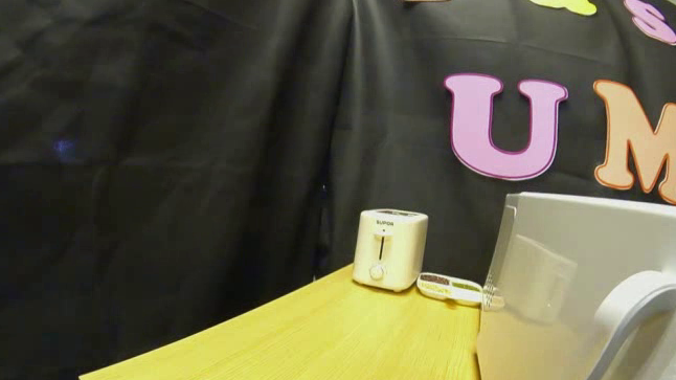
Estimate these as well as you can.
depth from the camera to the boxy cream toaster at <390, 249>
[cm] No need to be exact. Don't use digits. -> fifty-nine centimetres
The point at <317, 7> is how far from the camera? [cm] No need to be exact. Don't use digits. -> eighty-one centimetres
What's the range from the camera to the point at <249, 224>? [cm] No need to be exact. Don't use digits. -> sixty-two centimetres
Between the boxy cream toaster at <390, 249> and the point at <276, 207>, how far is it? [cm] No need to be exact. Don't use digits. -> twenty-eight centimetres
